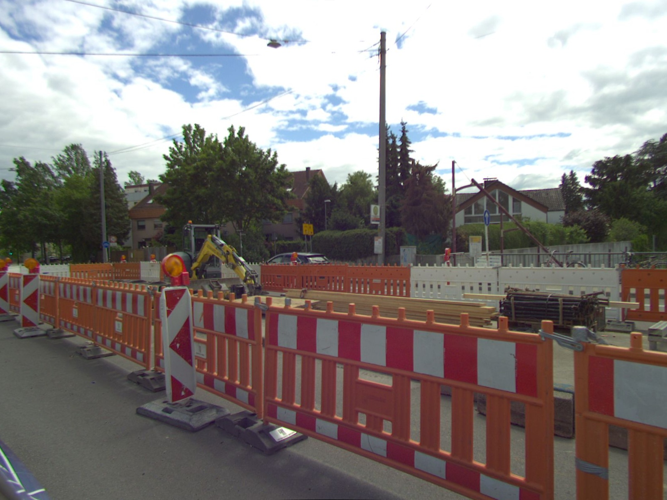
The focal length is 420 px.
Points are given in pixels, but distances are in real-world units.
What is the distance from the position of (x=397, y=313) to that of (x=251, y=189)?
22.7 meters

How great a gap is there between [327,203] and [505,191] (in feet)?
56.6

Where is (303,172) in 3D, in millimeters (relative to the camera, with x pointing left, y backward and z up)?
(3707, -51530, 9315)

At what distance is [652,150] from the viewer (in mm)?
67818

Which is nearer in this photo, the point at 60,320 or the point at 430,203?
the point at 60,320

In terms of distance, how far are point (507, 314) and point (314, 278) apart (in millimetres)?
7078

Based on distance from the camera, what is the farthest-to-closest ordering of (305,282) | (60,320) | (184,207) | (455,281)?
(184,207) > (305,282) > (455,281) > (60,320)

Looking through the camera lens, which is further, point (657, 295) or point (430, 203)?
point (430, 203)

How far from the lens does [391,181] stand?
28140 mm

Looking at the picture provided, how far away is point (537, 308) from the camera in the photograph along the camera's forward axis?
6.22m

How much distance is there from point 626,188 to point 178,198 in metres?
54.5

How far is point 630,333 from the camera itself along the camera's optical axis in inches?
234

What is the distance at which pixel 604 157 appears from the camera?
60537 mm

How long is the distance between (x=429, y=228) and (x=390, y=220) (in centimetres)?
495

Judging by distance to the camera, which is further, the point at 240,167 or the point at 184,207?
the point at 184,207

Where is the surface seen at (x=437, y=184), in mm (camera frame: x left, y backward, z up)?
(-5733, -23035, 3527)

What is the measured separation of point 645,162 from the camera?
188 feet

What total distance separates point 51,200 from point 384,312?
59047 mm

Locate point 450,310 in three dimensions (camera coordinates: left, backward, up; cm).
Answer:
(-192, -686, -97)

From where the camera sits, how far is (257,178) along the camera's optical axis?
31905 mm

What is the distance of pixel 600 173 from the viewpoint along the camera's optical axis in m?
61.1

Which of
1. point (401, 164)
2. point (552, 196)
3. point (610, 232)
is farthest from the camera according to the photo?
point (552, 196)

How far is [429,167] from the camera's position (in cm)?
2326
